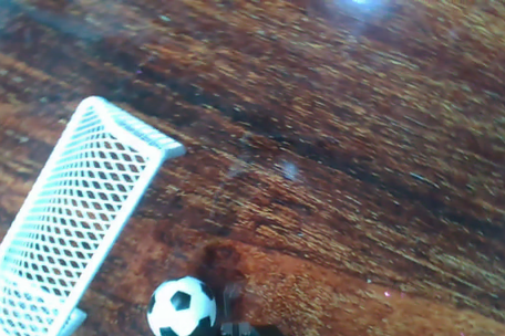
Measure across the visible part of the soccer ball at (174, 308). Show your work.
True size ≈ 3.4 cm
Opposite edges: (148, 318), (213, 296)
Size in the image = √((213 − 148)² + (318 − 296)²) = 69 px
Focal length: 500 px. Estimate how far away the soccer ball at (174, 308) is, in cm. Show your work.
Depth = focal length × true size / size in the image = 500 × 3.4 / 69 = 24.6 cm
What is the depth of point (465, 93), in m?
0.265
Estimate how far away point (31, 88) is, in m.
0.273
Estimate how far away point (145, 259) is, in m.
0.281
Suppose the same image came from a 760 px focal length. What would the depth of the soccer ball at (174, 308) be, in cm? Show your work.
Depth = focal length × true size / size in the image = 760 × 3.4 / 69 = 37.4 cm
